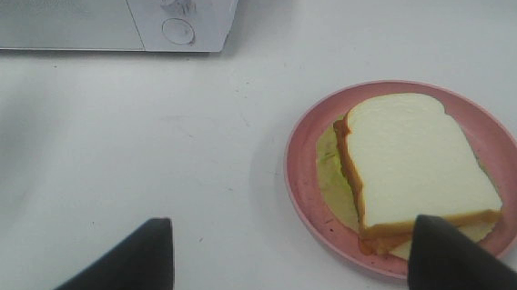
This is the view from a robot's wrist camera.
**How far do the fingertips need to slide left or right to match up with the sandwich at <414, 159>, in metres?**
Right by 0.107 meters.

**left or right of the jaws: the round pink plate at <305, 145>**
Right.

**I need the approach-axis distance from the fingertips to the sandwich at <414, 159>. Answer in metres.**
~0.239 meters.

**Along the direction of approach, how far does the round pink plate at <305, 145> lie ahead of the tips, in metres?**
~0.299 meters.

